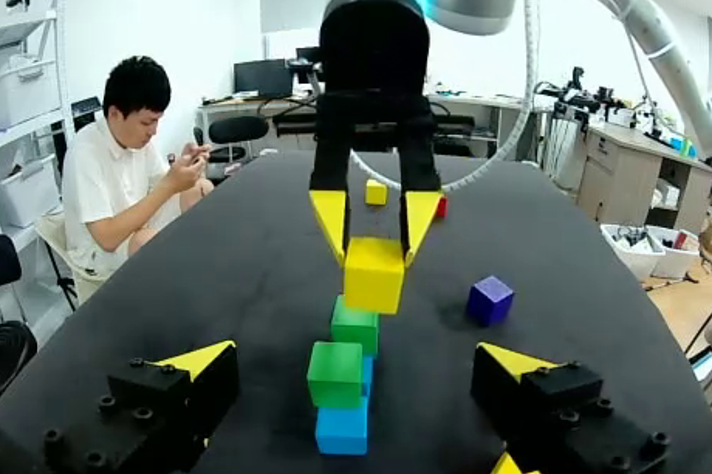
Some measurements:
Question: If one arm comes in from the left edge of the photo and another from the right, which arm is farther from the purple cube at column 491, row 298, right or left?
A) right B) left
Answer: B

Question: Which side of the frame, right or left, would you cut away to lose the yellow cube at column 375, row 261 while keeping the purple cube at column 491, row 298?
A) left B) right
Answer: A

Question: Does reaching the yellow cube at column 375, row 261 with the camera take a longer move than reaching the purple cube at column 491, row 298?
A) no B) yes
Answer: A

